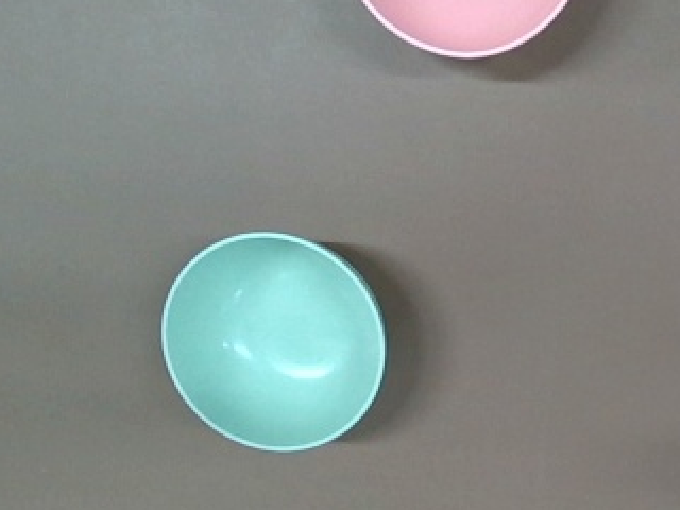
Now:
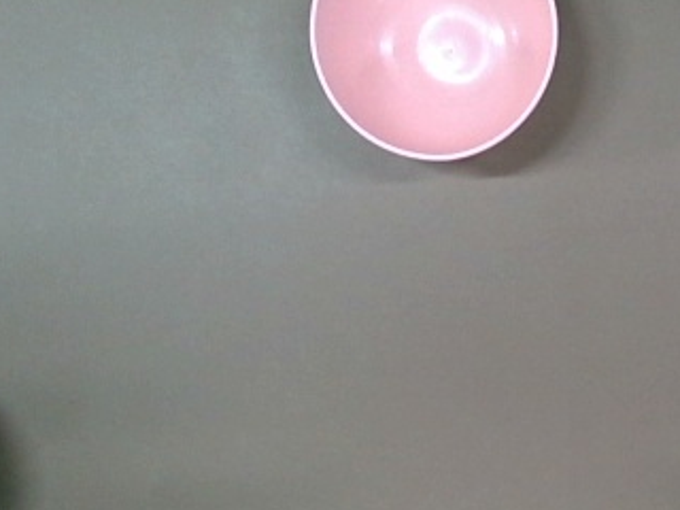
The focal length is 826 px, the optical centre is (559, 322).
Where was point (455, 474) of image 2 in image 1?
[441, 374]
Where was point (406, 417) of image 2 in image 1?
[398, 313]
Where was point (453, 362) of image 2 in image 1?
[450, 263]
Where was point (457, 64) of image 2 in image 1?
out of view
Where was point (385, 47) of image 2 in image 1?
out of view
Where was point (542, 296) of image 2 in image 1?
[544, 206]
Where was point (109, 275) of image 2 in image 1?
[107, 141]
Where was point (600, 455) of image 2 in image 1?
[584, 368]
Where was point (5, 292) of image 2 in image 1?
out of view
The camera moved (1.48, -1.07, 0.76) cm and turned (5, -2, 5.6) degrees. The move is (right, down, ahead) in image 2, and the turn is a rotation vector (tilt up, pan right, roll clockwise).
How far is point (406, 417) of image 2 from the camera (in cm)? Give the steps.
Match in image 1: (398, 313)
Lens distortion: small
Corrected for the turn = (398, 313) rotated by (-5, 2, -5.6) degrees = (431, 399)
Shift in x = 431 - 406 = 25 px
Pixels from centre = 431 - 559 = -128 px
Depth = (focal length * move right - pixels from centre * move ahead) / shift = (826 * 1.48 - (-128) * 0.76) / 25 = (1222.48 - (-97.28)) / 25 = 1319.76 / 25 = 52.8 cm
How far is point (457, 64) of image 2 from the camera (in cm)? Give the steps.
Match in image 1: out of view, so can't triangulate
Estimated depth: about 48.6 cm
